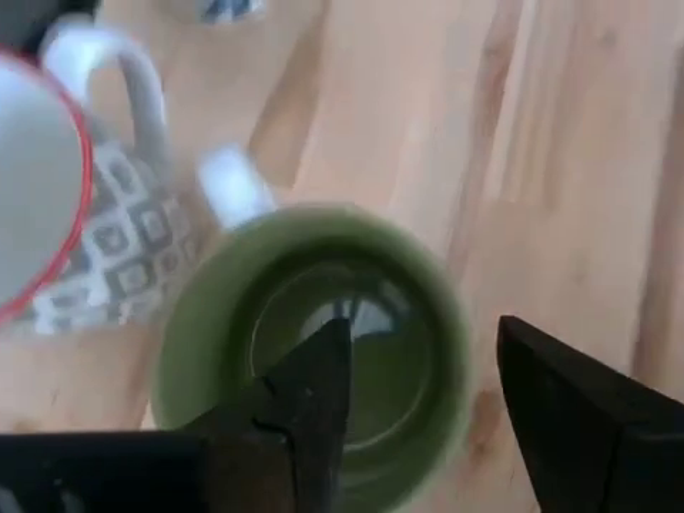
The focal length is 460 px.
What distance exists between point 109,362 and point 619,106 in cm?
28.8

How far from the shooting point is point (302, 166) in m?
0.239

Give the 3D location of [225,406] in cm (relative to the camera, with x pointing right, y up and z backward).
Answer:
(-1.6, -2.1, -6.7)

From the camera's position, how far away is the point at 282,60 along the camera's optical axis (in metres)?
0.250

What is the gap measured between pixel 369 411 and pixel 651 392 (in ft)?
0.516

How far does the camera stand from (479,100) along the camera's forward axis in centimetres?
23.8

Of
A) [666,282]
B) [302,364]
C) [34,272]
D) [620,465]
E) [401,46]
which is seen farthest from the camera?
[401,46]

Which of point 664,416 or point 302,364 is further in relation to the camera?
point 302,364

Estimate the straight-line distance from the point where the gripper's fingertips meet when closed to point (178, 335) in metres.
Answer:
0.079

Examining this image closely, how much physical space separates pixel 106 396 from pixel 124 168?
12.5cm

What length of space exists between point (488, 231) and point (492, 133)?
5.3 cm

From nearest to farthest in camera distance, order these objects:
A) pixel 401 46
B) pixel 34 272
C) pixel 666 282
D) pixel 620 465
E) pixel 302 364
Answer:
pixel 620 465
pixel 302 364
pixel 34 272
pixel 666 282
pixel 401 46

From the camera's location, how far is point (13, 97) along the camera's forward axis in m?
0.139

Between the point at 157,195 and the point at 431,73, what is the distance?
0.500 ft

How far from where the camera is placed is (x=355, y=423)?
0.688ft

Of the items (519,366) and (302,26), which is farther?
(302,26)

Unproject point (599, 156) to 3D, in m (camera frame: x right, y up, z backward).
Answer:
(0.133, 0.052, -0.227)

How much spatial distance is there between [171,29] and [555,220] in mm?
227

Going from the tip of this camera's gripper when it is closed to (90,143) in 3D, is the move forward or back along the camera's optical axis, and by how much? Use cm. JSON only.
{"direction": "forward", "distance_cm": 3.0}

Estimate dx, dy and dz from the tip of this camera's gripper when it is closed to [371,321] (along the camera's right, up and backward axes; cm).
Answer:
(-0.7, -1.1, -10.7)

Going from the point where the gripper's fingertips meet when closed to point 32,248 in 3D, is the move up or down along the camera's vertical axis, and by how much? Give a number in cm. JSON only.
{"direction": "up", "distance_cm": 2.1}

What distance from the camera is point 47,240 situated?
0.133 m

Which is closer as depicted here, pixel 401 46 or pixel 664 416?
pixel 664 416

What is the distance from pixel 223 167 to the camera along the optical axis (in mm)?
153

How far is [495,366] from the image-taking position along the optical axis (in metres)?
0.214

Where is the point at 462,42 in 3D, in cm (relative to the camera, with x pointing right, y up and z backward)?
(6.5, 11.6, -24.4)

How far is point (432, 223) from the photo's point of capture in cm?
22.8
